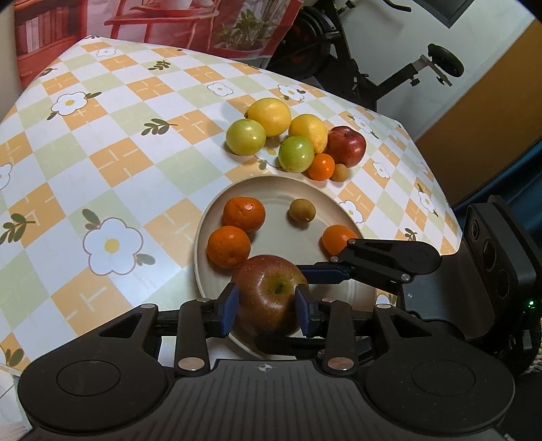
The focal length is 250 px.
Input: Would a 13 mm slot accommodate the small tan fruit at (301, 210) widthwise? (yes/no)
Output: No
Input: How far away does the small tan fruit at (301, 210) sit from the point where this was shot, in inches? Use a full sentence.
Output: In this image, the depth of the small tan fruit at (301, 210) is roughly 10.5 in.
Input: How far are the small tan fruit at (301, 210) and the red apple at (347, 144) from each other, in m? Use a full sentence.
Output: As the crow flies, the small tan fruit at (301, 210) to the red apple at (347, 144) is 0.139 m.
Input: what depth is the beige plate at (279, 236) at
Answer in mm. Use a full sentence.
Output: Relative to the camera, the beige plate at (279, 236) sits at a depth of 266 mm.
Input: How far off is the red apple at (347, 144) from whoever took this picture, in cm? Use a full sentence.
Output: The distance between the lens and the red apple at (347, 144) is 32.9 cm.
